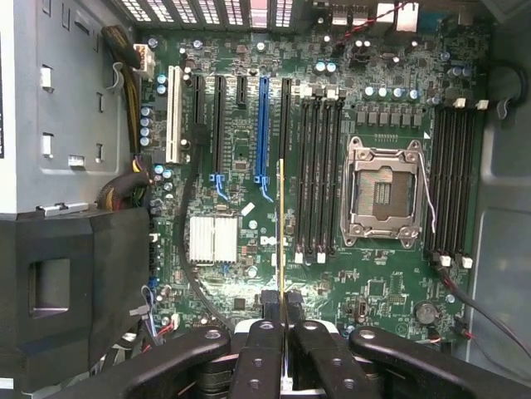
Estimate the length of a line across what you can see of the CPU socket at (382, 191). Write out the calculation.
Real size ≈ 8.3 cm
Edges: (380, 238), (385, 149)
Size in the image = √((385 - 380)² + (238 - 149)²) = 89 px
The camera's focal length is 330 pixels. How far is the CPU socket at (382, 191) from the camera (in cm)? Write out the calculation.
Depth = focal length × real size / size in the image = 330 × 8.3 / 89 = 30.8 cm
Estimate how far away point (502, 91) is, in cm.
28.6
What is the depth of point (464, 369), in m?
0.083
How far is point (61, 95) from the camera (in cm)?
20.2
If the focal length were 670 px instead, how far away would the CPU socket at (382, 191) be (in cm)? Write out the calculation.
Depth = focal length × real size / size in the image = 670 × 8.3 / 89 = 62.5 cm
